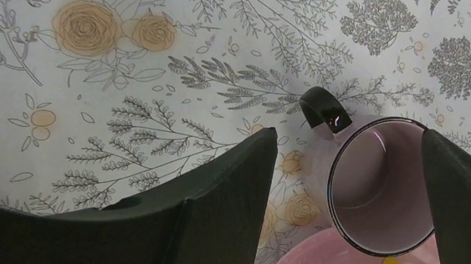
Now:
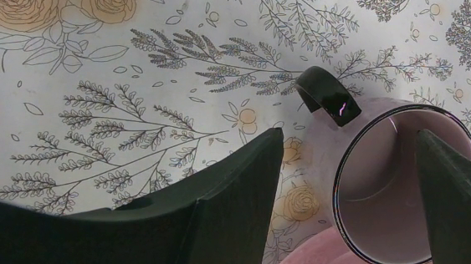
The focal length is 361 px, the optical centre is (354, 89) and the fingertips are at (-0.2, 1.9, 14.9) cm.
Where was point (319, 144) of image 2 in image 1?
[316, 155]
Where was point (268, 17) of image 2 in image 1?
[278, 49]
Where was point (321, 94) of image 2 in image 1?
[320, 107]
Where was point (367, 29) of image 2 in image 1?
[360, 61]
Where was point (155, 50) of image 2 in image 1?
[186, 73]
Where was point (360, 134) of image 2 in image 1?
[350, 139]
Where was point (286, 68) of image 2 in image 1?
[292, 92]
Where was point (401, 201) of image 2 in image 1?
[389, 207]
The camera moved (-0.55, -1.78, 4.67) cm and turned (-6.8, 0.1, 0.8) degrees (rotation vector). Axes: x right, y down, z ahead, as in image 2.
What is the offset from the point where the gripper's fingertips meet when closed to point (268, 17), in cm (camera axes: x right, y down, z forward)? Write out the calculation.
Match in image 1: (278, 49)
Lens distortion: small
Corrected for the turn = (278, 49) rotated by (6.8, -0.1, -0.8) degrees = (275, 6)
Shift in y = 6 - 17 = -11 px
Pixels from centre = 6 - 89 = -83 px
Depth = (focal length · move down - pixels from centre · move ahead) / shift = (361 · (-1.78) - (-83) · 4.67) / (-11) = (-642.58 - (-387.61)) / (-11) = -254.97 / (-11) = 23.2 cm
Right of the camera = (x - centre x) · depth / focal length = (268 - 354) · 23.2 / 361 = -5.5 cm
Down from the camera = (y - centre y) · depth / focal length = (17 - 89) · 23.2 / 361 = -4.6 cm
From the fingertips = (right, down, depth) - fingertips = (-5.5, -4.6, 23.2) - (-0.2, 1.9, 14.9) = (-5.3, -6.5, 8.3) cm
Between the fingers? no
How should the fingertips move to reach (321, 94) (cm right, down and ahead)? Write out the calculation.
Match in image 1: (320, 107)
Lens distortion: small
Corrected for the turn = (320, 107) rotated by (6.8, -0.1, -0.8) degrees = (319, 65)
Shift in y = 65 - 94 = -29 px
Pixels from centre = 65 - 89 = -24 px
Depth = (focal length · move down - pixels from centre · move ahead) / shift = (361 · (-1.78) - (-24) · 4.67) / (-29) = (-642.58 - (-112.08)) / (-29) = -530.5 / (-29) = 18.3 cm
Right of the camera = (x - centre x) · depth / focal length = (321 - 354) · 18.3 / 361 = -1.7 cm
Down from the camera = (y - centre y) · depth / focal length = (94 - 89) · 18.3 / 361 = 0.3 cm
From the fingertips = (right, down, depth) - fingertips = (-1.7, 0.3, 18.3) - (-0.2, 1.9, 14.9) = (-1.5, -1.6, 3.4) cm
Between the fingers? no
